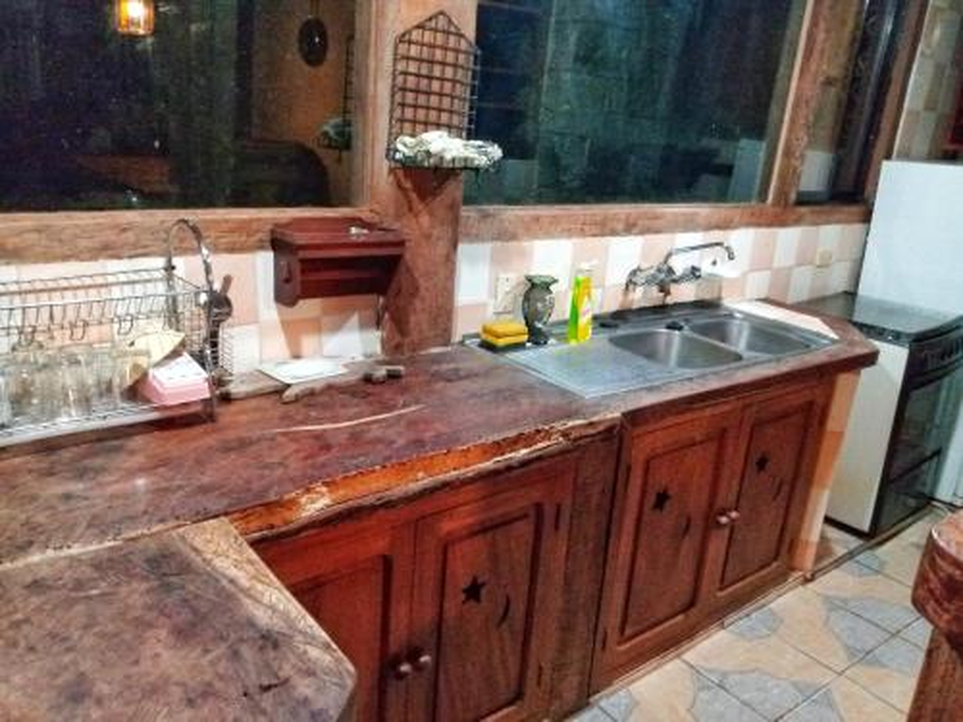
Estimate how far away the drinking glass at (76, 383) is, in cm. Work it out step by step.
Opposite edges: (71, 350), (82, 416)
Actual span: about 12.1 cm
Apparent span = sqrt((82 - 71)^2 + (416 - 350)^2) = 67 px
Focal length: about 750 px
Distance from the camera = focal length * actual span / apparent span = 750 * 12.1 / 67 = 135.4 cm
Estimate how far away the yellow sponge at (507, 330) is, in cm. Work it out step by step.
Opposite edges: (480, 330), (527, 329)
Actual span: about 12.4 cm
Apparent span = sqrt((527 - 480)^2 + (330 - 329)^2) = 47 px
Distance from the camera = focal length * actual span / apparent span = 750 * 12.4 / 47 = 197.9 cm
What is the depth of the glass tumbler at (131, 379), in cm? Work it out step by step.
Opposite edges: (134, 350), (130, 401)
Actual span: about 9.4 cm
Apparent span = sqrt((134 - 130)^2 + (401 - 350)^2) = 51 px
Distance from the camera = focal length * actual span / apparent span = 750 * 9.4 / 51 = 138.2 cm
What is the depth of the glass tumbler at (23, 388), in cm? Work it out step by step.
Opposite edges: (21, 352), (21, 423)
Actual span: about 12.7 cm
Apparent span = 423 - 352 = 71 px
Distance from the camera = focal length * actual span / apparent span = 750 * 12.7 / 71 = 134.2 cm
